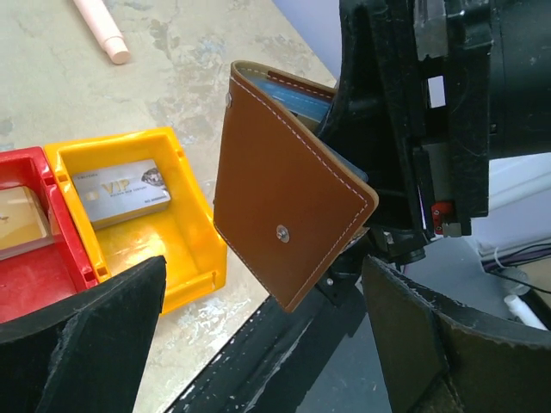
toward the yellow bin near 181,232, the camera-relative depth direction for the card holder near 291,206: farther
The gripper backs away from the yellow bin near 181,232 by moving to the right.
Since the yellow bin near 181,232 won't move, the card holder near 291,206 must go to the left in the image to meet it.
